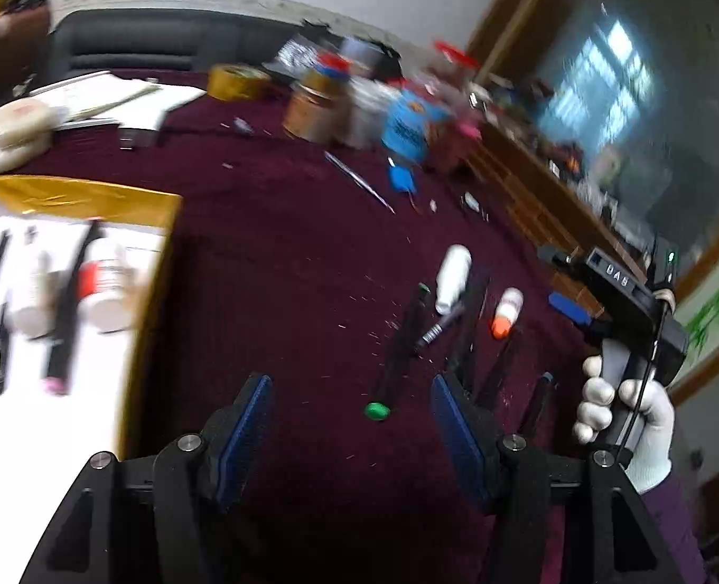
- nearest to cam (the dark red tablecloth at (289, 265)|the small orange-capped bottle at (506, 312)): The dark red tablecloth
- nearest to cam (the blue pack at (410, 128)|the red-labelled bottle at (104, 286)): The red-labelled bottle
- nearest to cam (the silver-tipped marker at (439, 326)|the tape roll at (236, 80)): The silver-tipped marker
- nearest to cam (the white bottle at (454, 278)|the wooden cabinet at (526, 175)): The white bottle
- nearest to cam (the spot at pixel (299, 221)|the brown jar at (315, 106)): The spot at pixel (299, 221)
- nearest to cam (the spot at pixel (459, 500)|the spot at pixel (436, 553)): The spot at pixel (436, 553)
